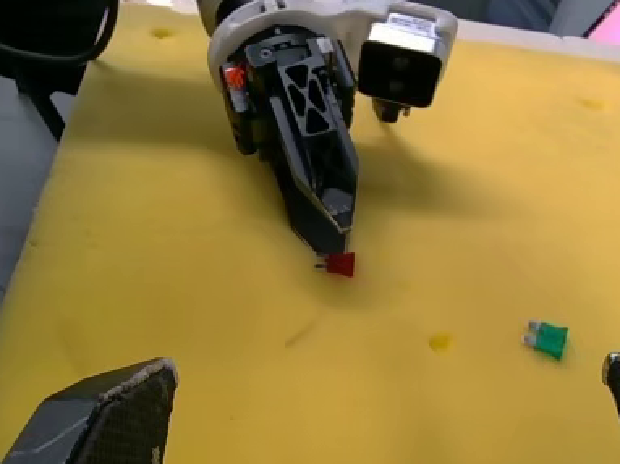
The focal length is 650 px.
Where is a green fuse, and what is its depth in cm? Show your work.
Location: (543, 337)
Opposite edges: (526, 334), (564, 343)
Apparent span = √((564 - 526)² + (343 - 334)²) = 39 px
Real span ≈ 1.7 cm
Distance from the camera = focal length × real span / apparent span = 650 × 1.7 / 39 = 28.3 cm
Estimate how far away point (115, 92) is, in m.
0.36
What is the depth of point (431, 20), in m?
0.33
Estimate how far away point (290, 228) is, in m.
0.31
